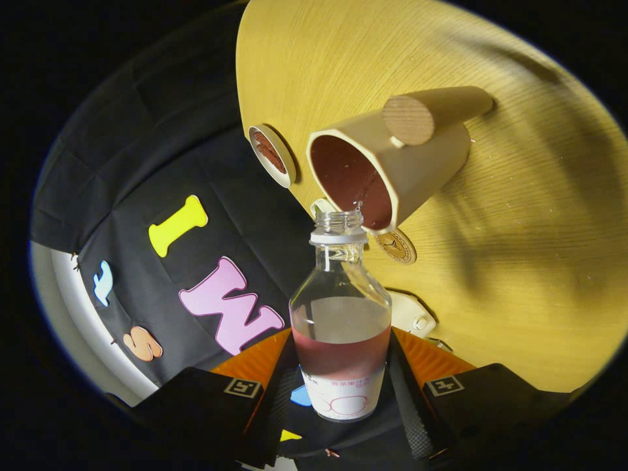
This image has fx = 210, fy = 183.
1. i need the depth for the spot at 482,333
28.2 centimeters
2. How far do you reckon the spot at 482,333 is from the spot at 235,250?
77.1 centimeters
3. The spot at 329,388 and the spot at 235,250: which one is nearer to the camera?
the spot at 329,388
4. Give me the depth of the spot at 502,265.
18.4 centimeters
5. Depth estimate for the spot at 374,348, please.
9.9 centimeters
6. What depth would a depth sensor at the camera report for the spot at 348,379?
9.8 centimeters
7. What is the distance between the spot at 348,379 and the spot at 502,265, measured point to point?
23.3 centimeters
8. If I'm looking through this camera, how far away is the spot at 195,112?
65.0 centimeters
